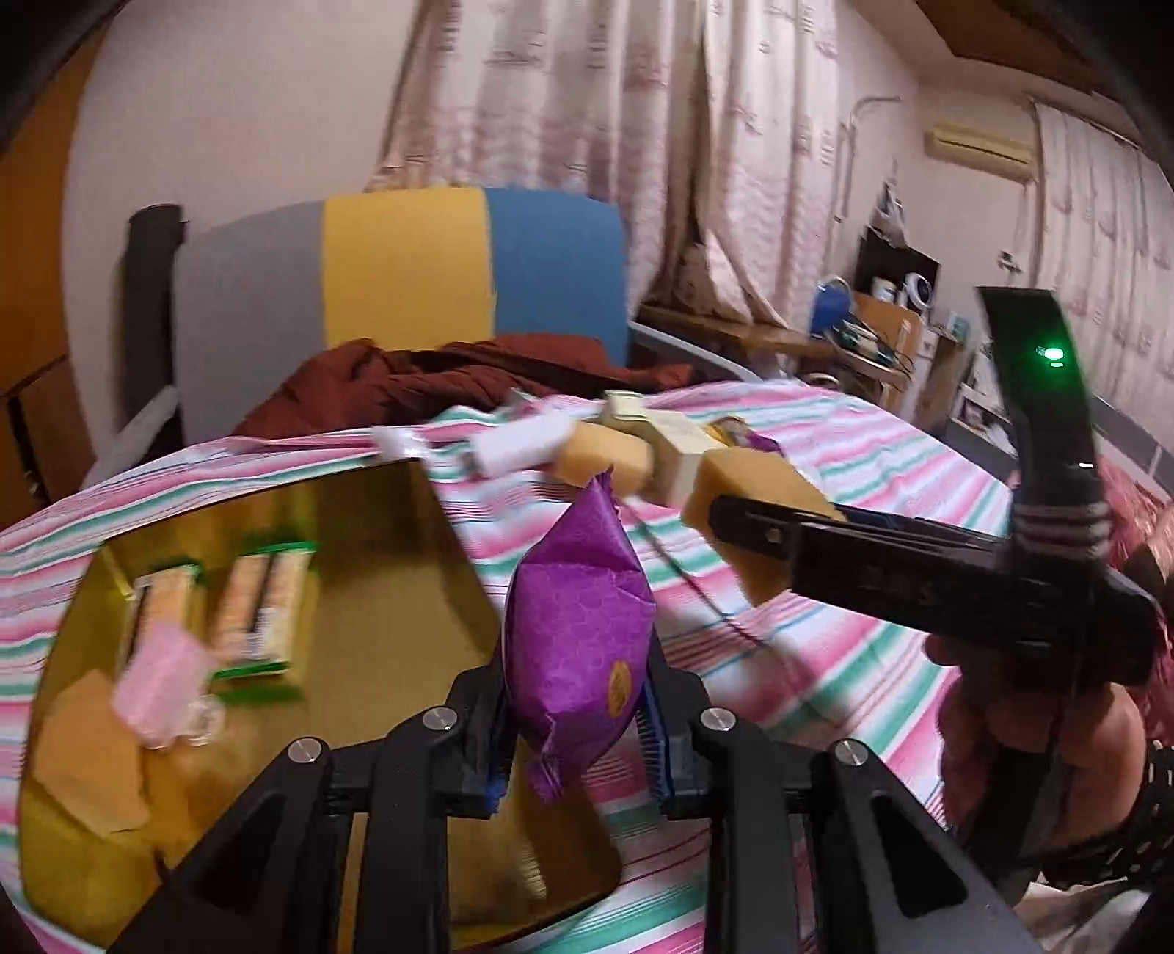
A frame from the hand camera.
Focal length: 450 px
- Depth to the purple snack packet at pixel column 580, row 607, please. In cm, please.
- Roughly 8.3 cm from the viewpoint.
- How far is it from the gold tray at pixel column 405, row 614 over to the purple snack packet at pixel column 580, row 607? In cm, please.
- 19.8 cm or so.
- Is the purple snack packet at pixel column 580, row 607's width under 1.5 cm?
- No
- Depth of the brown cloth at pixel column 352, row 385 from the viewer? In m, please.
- Estimated at 0.538 m.
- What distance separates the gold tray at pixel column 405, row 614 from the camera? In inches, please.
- Looks like 9.8 in.
